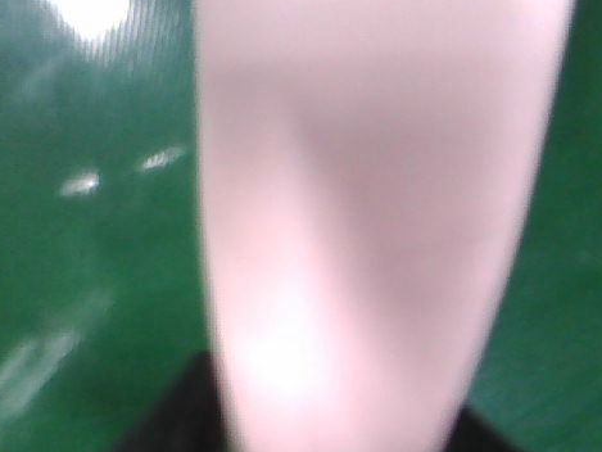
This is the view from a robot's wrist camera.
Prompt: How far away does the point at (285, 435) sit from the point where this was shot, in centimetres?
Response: The camera is 8.9 cm from the point at (285, 435).

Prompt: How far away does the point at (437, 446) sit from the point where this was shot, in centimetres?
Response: The camera is 8.9 cm from the point at (437, 446).

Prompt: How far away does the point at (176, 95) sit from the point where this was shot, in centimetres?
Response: The camera is 13.0 cm from the point at (176, 95).

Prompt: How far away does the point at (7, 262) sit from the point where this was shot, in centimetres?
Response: The camera is 14.2 cm from the point at (7, 262).

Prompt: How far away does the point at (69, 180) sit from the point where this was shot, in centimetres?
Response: The camera is 13.5 cm from the point at (69, 180).

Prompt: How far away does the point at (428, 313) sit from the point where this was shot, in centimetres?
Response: The camera is 8.5 cm from the point at (428, 313).

